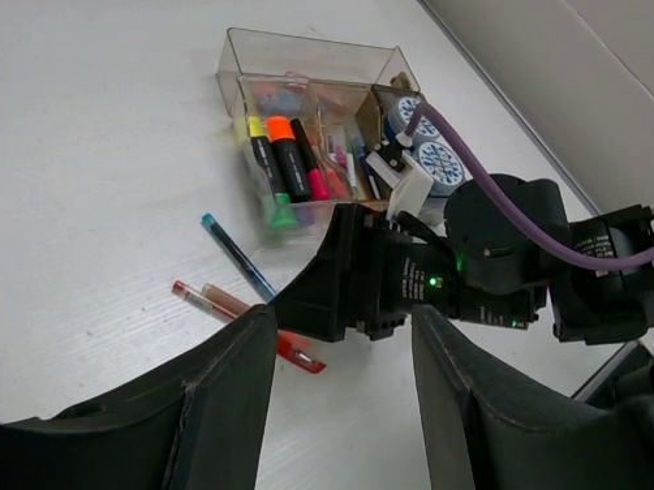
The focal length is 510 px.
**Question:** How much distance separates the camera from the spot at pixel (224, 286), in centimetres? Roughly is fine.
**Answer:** roughly 46 centimetres

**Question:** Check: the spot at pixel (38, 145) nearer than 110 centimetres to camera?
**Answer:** yep

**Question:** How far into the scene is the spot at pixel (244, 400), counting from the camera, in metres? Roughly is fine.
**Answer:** roughly 0.11 metres

